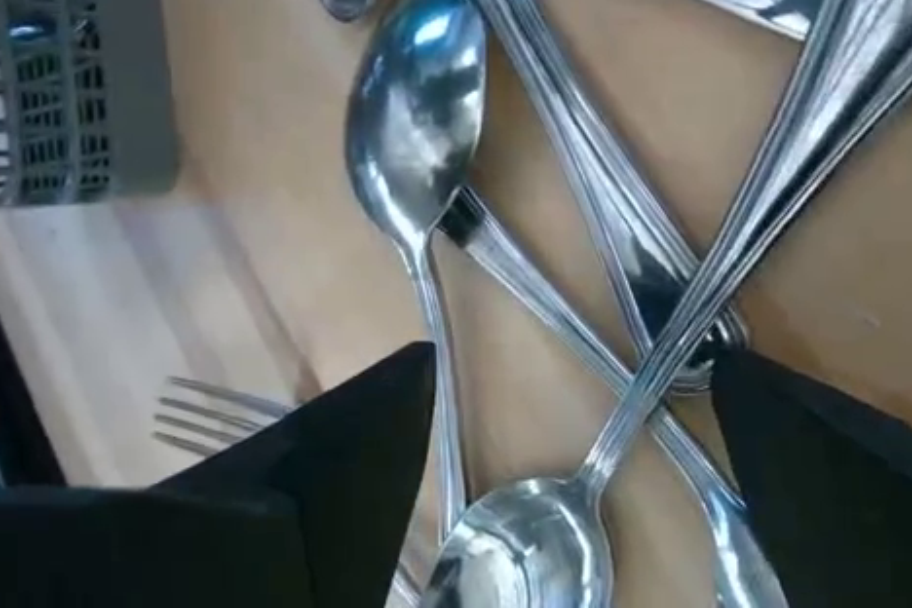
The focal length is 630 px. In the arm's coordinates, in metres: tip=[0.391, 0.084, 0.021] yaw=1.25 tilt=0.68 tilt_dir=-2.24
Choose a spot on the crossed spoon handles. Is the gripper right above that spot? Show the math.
Crossed spoon handles: at (675, 345)
Going straight down, the gripper lands at: (640, 344)
Offset right in the image ≈ 0.007 m
Offset up in the image ≈ 0.001 m
Image right, in the arm's axes = (cos(yaw), sin(yaw)) = (cos(1.25), sin(1.25)) = (0.315, 0.949)
Image up, in the arm's axes = (-sin(yaw), cos(yaw)) = (-0.949, 0.315)
Move = offset right * image right + offset up * image up = 0.007 * (0.315, 0.949) + 0.001 * (-0.949, 0.315) = (0.001, 0.007) m
Target = tip + move = (0.391, 0.084) + (0.001, 0.007) = (0.392, 0.091) m
Distance to move = sqrt(0.001^2 + 0.007^2) = 0.007 m
Lined up (within 0.02 m)? 0.007 < 0.02, so yes
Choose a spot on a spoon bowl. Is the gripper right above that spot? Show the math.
Spoon bowl: at (517, 540)
Going straight down, the gripper lands at: (640, 344)
Offset right in the image ≈ -0.021 m
Offset up in the image ≈ -0.044 m
Image right, in the arm's axes = (cos(yaw), sin(yaw)) = (cos(1.25), sin(1.25)) = (0.315, 0.949)
Image up, in the arm's axes = (-sin(yaw), cos(yaw)) = (-0.949, 0.315)
Move = offset right * image right + offset up * image up = -0.021 * (0.315, 0.949) + (-0.044) * (-0.949, 0.315) = (0.035, -0.034) m
Target = tip + move = (0.391, 0.084) + (0.035, -0.034) = (0.426, 0.050) m
Distance to move = sqrt(0.035^2 + (-0.034)^2) = 0.049 m
Lined up (within 0.02 m)? 0.049 >= 0.02, so no
